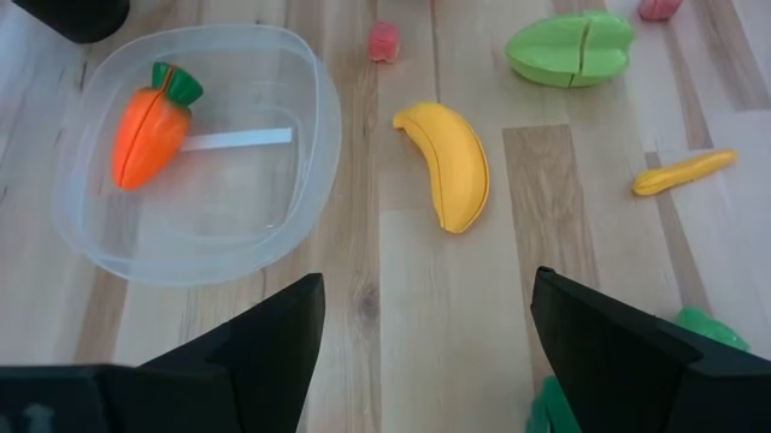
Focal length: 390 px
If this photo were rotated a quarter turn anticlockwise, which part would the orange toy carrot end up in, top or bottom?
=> Bottom
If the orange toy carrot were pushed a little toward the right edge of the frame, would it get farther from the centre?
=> No
